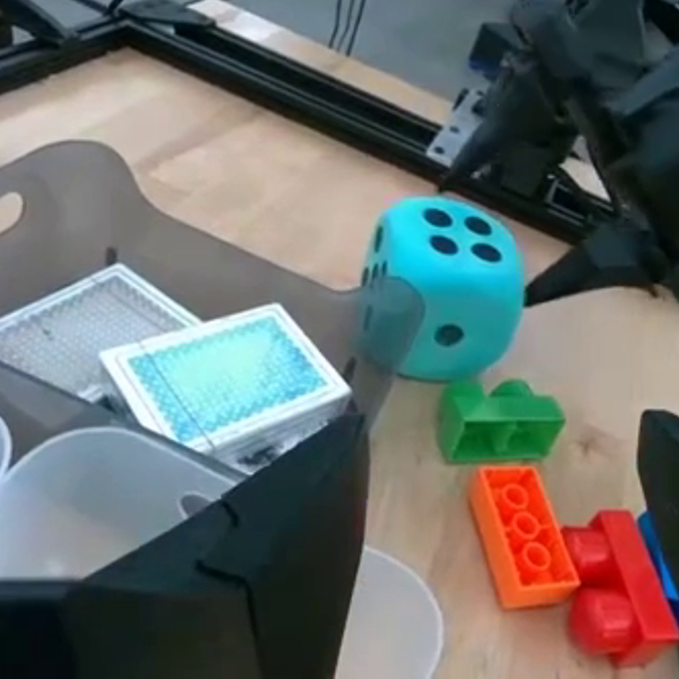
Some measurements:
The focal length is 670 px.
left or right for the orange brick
right
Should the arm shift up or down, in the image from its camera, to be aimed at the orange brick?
down
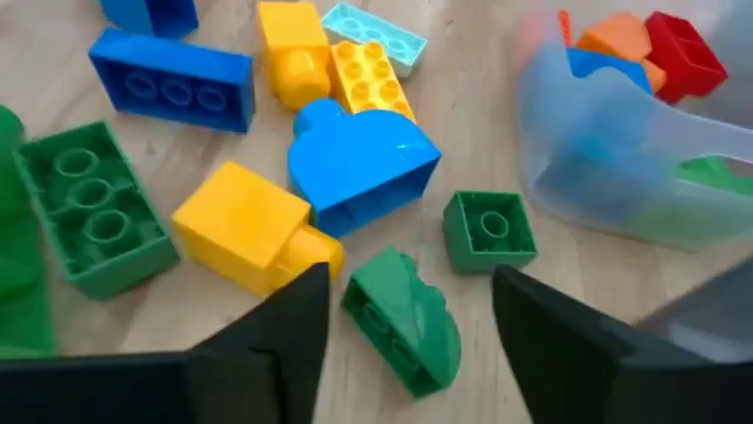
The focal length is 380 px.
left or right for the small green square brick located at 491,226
right
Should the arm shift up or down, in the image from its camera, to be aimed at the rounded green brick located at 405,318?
down
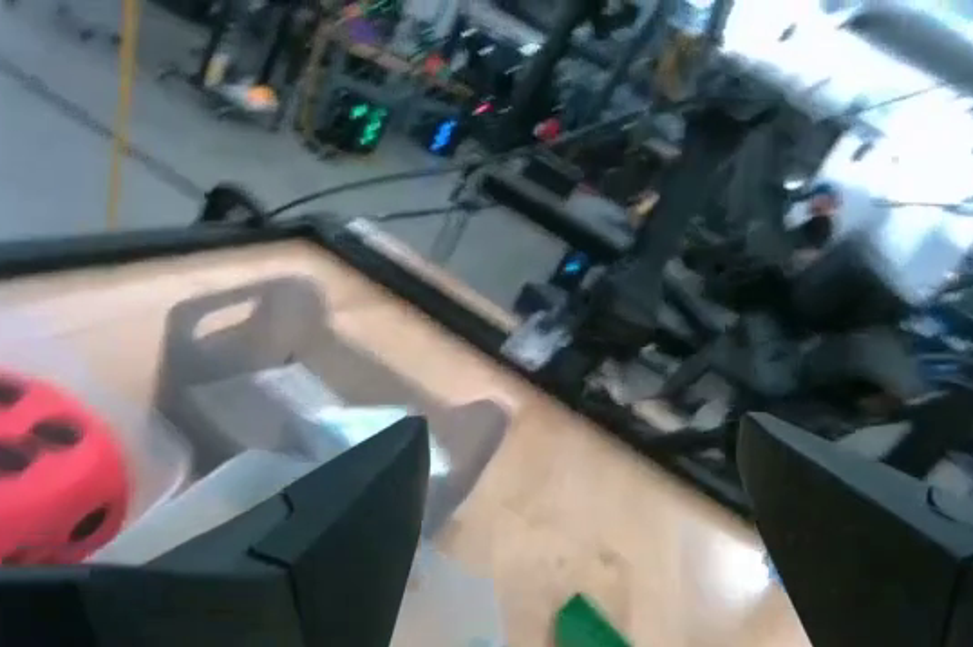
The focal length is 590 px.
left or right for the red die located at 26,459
left
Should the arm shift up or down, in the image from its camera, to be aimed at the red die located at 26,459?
down
